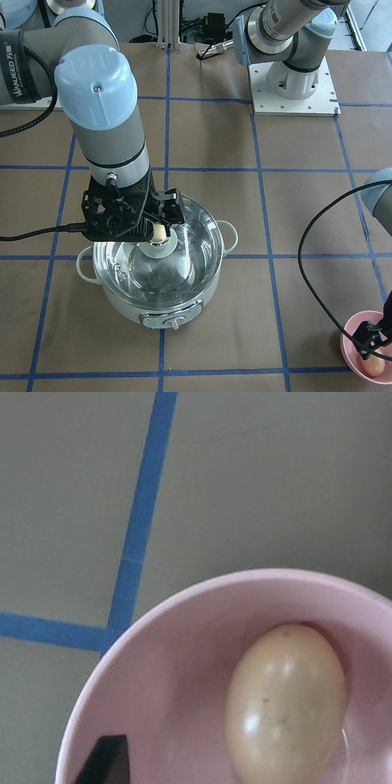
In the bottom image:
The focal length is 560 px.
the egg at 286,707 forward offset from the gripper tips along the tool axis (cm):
3.2
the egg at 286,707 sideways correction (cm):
0.1 left
